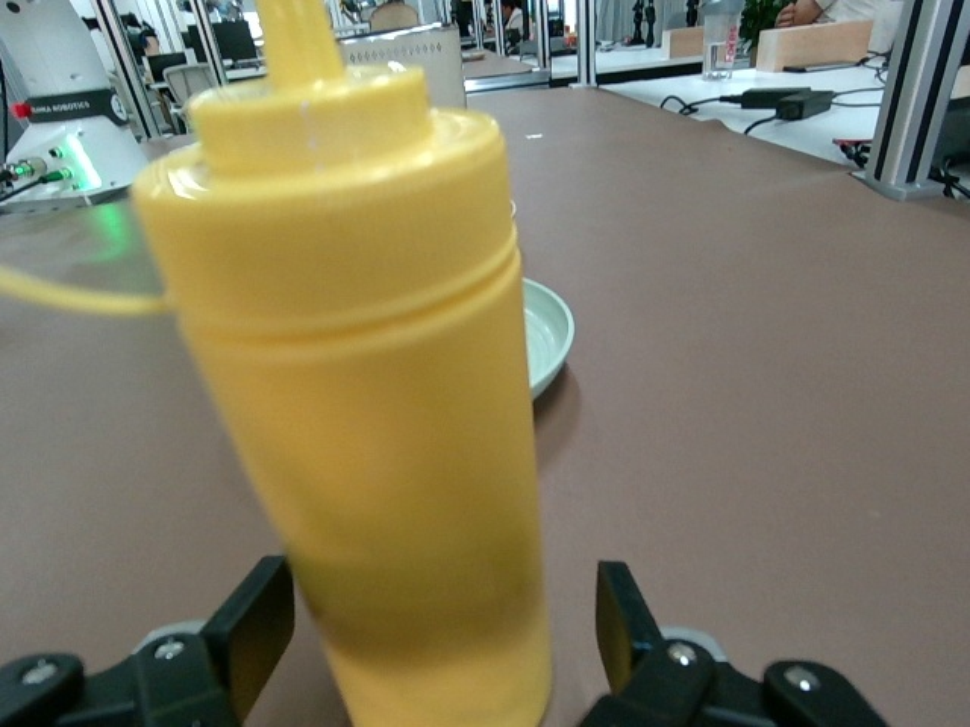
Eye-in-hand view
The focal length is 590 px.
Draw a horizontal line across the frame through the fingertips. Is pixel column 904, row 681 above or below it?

below

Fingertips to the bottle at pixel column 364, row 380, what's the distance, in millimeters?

94

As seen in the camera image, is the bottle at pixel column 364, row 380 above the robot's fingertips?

yes

